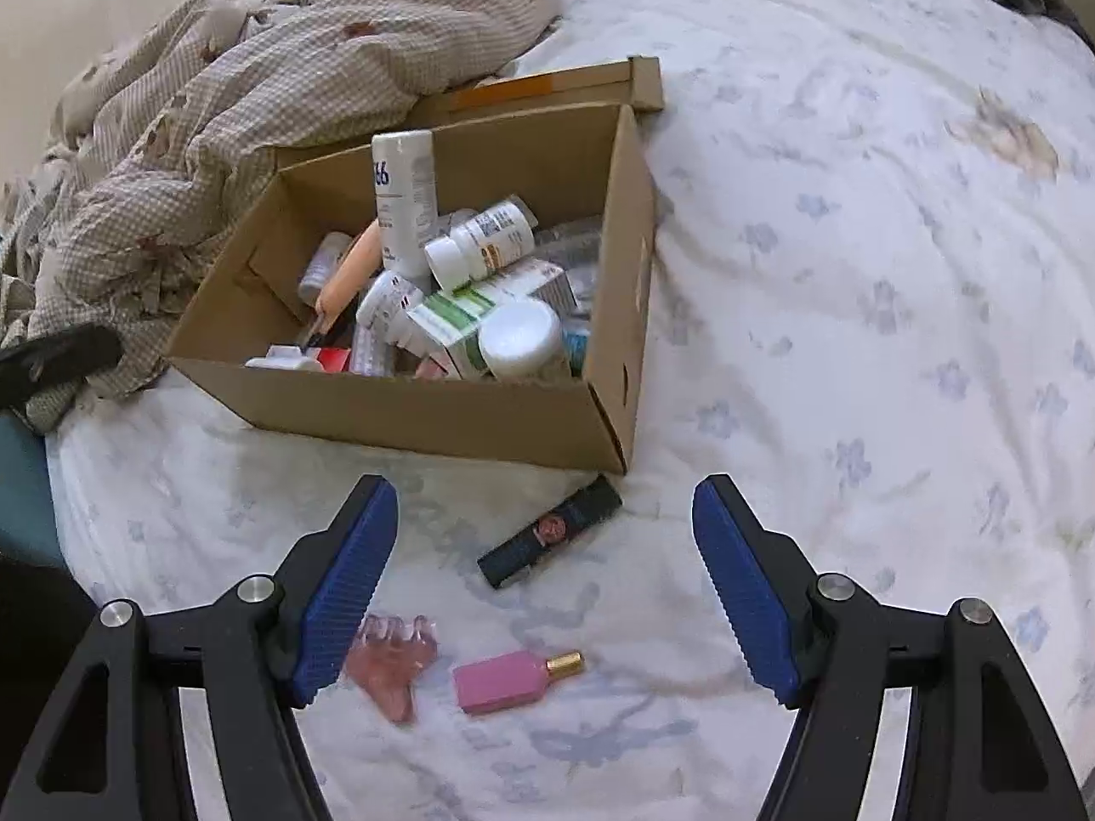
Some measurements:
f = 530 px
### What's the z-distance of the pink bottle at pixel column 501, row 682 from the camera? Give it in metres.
It's 0.204 metres away.

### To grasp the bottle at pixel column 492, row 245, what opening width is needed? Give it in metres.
Around 0.035 metres, I'd say.

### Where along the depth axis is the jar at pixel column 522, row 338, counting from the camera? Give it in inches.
About 9.3 inches.

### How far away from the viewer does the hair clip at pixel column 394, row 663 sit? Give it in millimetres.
It's 219 millimetres away.

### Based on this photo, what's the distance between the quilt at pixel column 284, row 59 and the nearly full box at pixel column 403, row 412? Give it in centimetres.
It's about 36.1 centimetres.

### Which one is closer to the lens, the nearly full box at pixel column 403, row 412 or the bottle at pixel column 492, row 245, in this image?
That would be the nearly full box.

